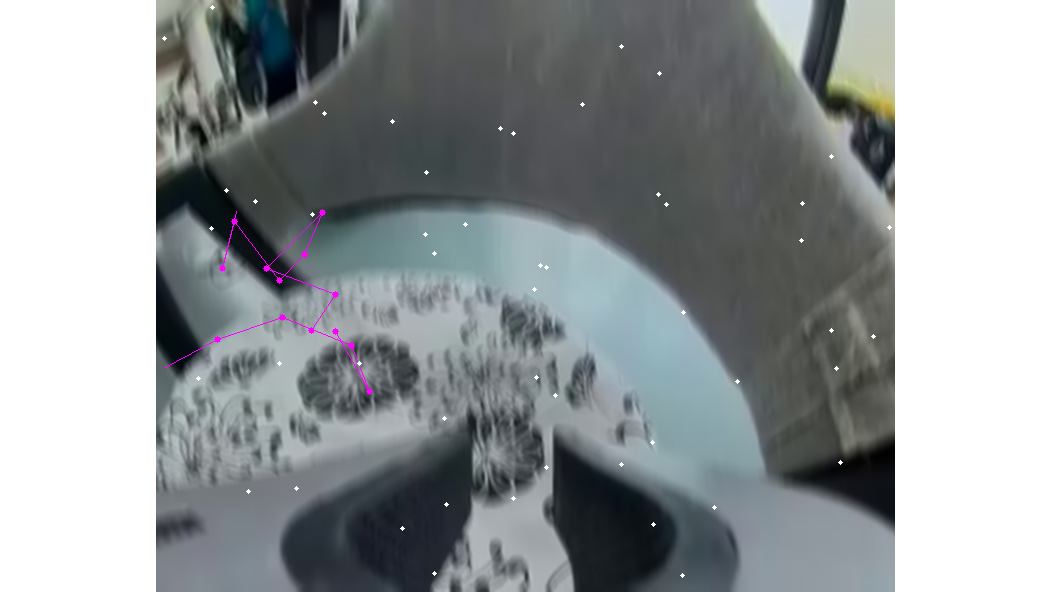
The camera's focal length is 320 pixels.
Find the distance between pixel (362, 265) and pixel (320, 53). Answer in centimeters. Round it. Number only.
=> 78
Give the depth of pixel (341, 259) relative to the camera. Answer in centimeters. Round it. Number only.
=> 106
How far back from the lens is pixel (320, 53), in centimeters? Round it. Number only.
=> 80
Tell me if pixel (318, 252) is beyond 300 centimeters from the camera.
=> no
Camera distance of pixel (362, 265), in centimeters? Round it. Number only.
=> 103
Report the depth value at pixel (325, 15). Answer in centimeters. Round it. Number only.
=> 73
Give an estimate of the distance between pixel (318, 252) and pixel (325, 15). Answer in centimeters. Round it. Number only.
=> 87
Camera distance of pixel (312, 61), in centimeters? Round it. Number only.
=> 81
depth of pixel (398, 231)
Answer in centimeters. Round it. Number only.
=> 116
